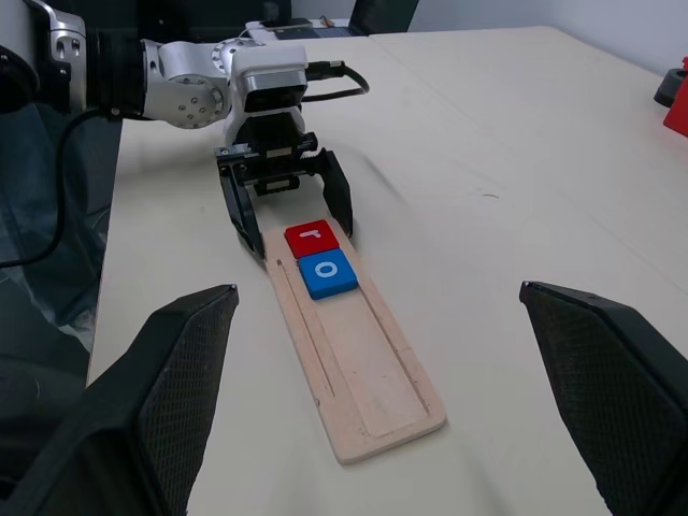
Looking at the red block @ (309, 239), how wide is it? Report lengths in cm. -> I'd put it at 3.2 centimeters.
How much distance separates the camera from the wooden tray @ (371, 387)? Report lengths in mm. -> I'd say 225 millimeters.
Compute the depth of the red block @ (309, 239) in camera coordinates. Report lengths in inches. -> Close to 11.7 inches.
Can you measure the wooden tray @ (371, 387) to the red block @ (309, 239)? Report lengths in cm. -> Looks like 11.5 centimeters.
